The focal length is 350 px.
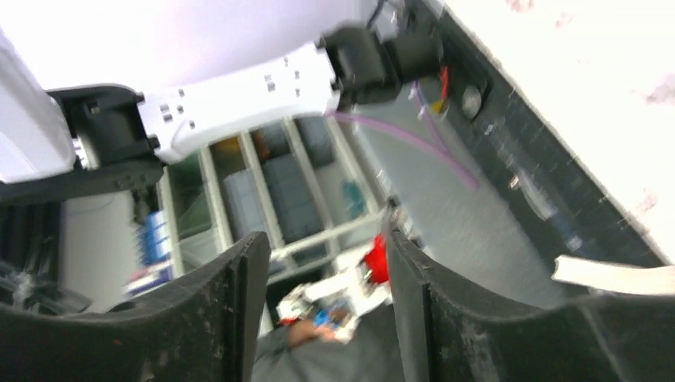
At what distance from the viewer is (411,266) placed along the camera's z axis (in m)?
0.099

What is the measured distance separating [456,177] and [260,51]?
1.448 feet

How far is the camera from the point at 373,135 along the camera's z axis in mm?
854

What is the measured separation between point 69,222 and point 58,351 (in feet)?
10.302

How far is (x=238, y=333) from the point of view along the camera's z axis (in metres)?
0.103

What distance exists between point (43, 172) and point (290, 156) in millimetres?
2124

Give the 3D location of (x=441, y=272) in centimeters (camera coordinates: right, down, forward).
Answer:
(2.8, 2.2, 9.4)

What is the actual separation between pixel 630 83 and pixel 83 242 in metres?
3.032

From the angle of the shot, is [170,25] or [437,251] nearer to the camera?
[170,25]

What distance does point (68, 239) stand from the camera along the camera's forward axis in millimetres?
2458

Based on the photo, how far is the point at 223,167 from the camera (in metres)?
2.449

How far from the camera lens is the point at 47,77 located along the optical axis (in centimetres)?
55.1

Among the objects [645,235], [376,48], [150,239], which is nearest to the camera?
[645,235]

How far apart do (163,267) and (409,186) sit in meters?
2.024

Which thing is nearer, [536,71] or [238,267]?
[238,267]

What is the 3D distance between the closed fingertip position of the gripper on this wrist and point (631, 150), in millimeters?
229

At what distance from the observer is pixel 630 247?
26.2 centimetres

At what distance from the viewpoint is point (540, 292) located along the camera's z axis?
1.291 feet

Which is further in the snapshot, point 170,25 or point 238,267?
point 170,25

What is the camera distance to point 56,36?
1.682 feet

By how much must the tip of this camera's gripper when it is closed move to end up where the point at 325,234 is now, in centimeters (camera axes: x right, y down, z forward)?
(-8.3, 23.4, 197.4)

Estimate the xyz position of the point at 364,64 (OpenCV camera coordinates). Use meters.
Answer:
(0.026, -0.136, 0.363)

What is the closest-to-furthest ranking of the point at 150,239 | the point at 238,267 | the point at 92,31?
1. the point at 238,267
2. the point at 92,31
3. the point at 150,239

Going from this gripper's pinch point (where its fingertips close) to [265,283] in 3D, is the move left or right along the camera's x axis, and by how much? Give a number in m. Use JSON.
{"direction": "left", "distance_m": 0.025}

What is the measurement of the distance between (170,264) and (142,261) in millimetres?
250

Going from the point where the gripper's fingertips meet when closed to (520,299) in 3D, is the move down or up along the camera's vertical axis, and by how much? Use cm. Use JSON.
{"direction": "down", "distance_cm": 11.9}

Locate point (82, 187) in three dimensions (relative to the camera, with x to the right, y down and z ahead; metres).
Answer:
(-0.230, -0.005, 0.306)
